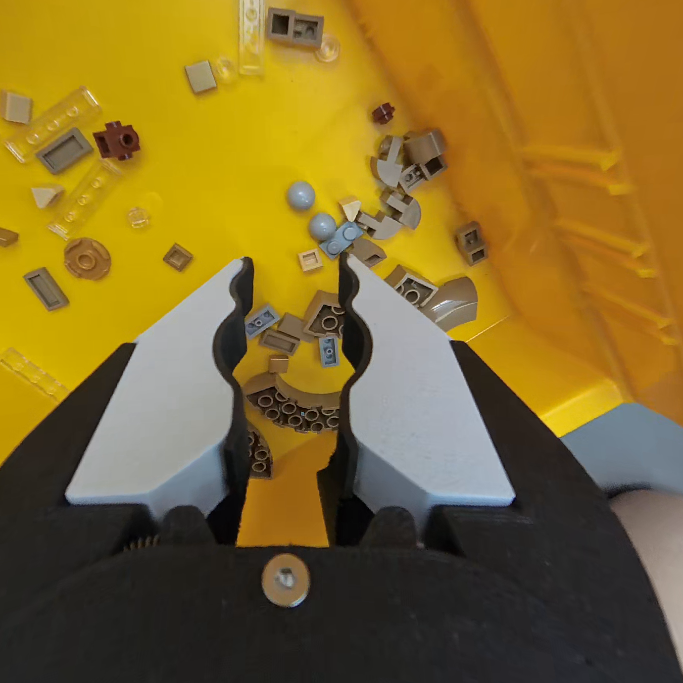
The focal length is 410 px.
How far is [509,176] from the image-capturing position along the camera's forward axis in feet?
0.374

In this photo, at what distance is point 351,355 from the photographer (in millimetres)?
110

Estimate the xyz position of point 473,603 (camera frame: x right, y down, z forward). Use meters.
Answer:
(0.015, 0.030, 0.054)

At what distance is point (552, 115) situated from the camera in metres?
0.085

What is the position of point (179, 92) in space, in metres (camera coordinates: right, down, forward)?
(-0.052, -0.081, 0.116)

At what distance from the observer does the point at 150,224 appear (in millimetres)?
137

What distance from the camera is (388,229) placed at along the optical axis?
0.490ft

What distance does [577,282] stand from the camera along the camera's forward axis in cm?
12.7

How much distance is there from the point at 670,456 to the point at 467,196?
0.227 m

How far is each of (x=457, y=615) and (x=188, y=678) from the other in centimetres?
3.0

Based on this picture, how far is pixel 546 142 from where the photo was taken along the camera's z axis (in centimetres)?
9.3

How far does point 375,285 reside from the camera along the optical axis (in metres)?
0.115

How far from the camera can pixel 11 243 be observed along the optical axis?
0.419 ft

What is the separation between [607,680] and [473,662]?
14 mm

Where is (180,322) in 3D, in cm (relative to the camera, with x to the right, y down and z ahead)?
(-4.0, -0.6, 9.6)
